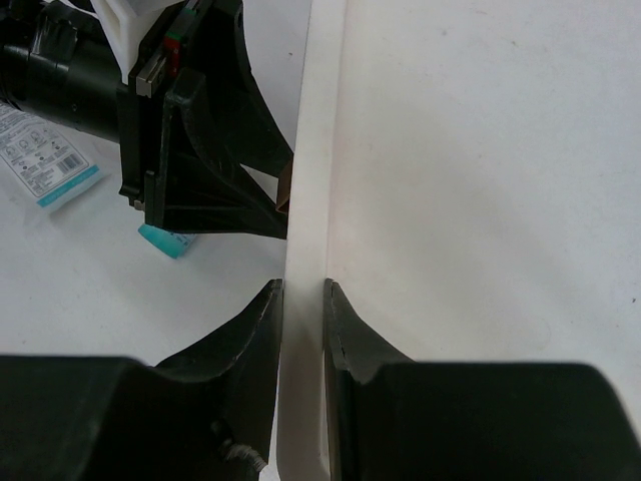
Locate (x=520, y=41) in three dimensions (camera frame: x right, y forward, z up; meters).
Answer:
(0.093, 0.182, 0.096)

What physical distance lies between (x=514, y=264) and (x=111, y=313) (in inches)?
14.21

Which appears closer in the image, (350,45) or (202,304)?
(350,45)

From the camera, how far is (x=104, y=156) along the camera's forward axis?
1.334 feet

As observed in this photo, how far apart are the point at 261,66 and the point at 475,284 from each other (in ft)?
1.231

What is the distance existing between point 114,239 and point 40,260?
0.074 m

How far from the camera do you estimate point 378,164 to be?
0.544 ft

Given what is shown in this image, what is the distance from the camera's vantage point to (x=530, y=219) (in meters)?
0.165

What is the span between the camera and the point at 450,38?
181mm

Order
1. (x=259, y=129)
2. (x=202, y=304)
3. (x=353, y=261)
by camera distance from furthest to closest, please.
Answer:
(x=202, y=304), (x=259, y=129), (x=353, y=261)

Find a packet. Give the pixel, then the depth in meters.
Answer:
[40,160], 0.359 meters

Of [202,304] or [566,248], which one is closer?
[566,248]

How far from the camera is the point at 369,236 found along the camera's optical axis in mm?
159

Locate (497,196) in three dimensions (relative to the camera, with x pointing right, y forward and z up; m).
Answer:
(0.075, 0.166, 0.021)

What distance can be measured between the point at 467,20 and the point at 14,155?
0.391m

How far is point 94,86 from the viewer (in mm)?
182

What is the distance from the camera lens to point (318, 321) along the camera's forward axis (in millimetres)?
141

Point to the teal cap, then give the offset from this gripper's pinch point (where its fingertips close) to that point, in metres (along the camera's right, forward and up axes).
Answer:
[165,241], offset (-0.134, 0.203, 0.021)

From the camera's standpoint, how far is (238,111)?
0.241 metres
